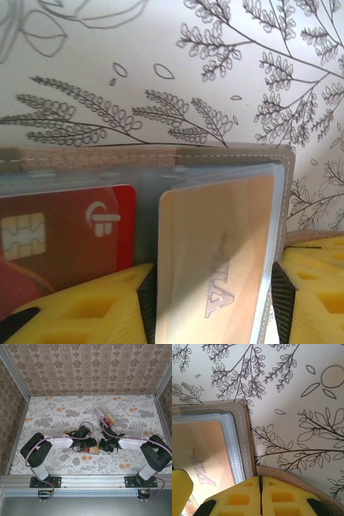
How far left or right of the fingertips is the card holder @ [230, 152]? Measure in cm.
right 0.5

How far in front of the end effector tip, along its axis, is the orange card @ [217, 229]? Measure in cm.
0.6

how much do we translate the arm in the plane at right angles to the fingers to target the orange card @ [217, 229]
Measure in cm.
right 0.0, then up 1.4

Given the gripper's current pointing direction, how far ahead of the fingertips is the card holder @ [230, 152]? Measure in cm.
3.0

